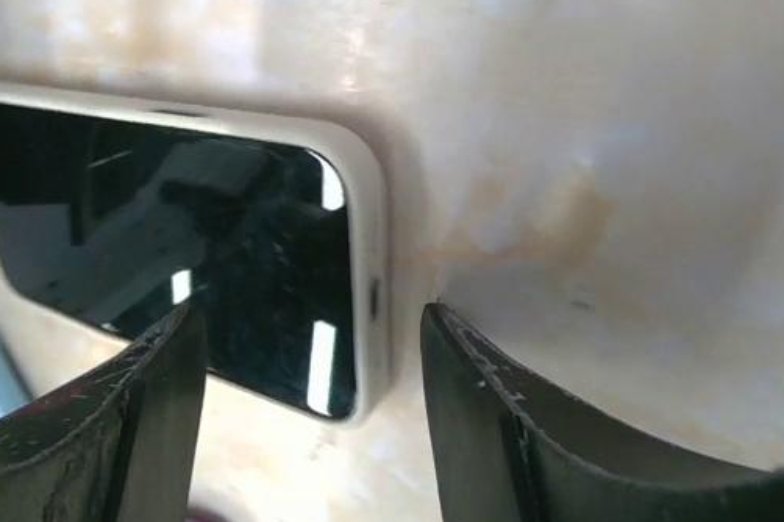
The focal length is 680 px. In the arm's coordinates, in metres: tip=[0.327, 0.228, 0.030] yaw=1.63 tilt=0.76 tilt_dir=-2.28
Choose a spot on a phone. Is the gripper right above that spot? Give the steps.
Phone: pixel (160, 205)
Spot straight below the gripper: (322, 310)
Offset right in the picture ~ -0.048 m
Offset up in the picture ~ 0.015 m
Picture right, in the arm's axes = (cos(yaw), sin(yaw)) = (cos(1.63), sin(1.63)) = (-0.059, 0.998)
Picture up, in the arm's axes = (-sin(yaw), cos(yaw)) = (-0.998, -0.059)
Move = offset right * picture right + offset up * picture up = -0.048 * (-0.059, 0.998) + 0.015 * (-0.998, -0.059) = (-0.012, -0.049) m
New position = tip + move = (0.327, 0.228) + (-0.012, -0.049) = (0.315, 0.179) m
Length of the move = sqrt((-0.012)**2 + (-0.049)**2) = 0.050 m
Lined up (within 0.02 m)? 0.050 >= 0.02, so no
